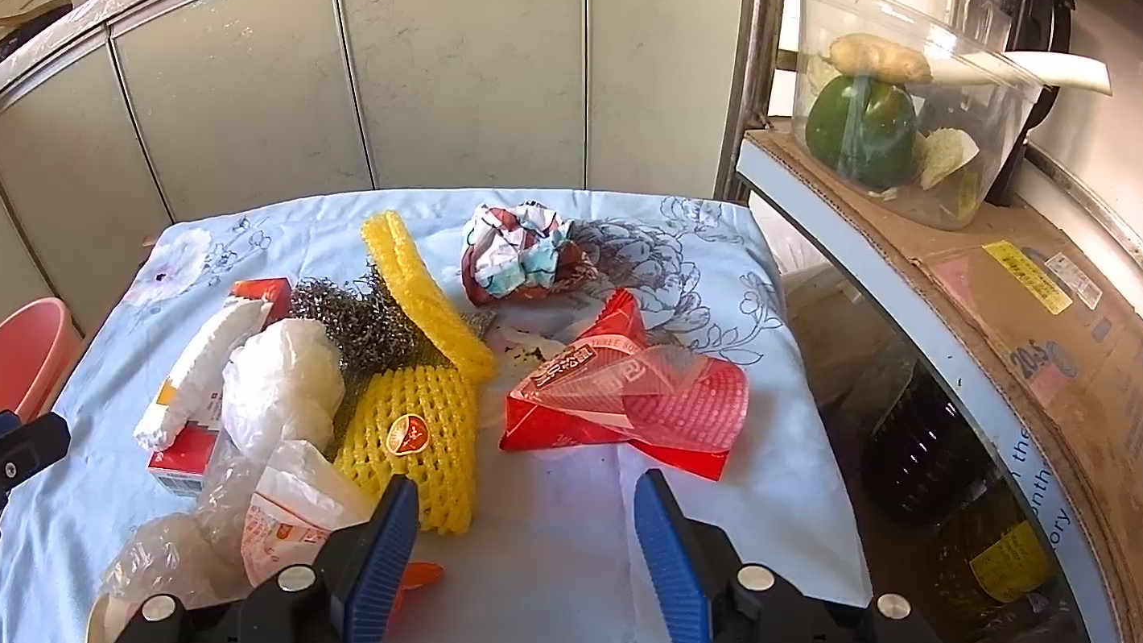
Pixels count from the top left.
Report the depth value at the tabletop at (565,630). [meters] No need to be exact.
0.16 meters.
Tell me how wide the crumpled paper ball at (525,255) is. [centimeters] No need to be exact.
6 centimeters.
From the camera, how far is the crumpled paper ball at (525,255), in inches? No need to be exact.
10 inches.
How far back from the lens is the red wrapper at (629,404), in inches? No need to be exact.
7 inches.
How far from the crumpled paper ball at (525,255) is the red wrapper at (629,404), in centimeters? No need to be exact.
11 centimeters.
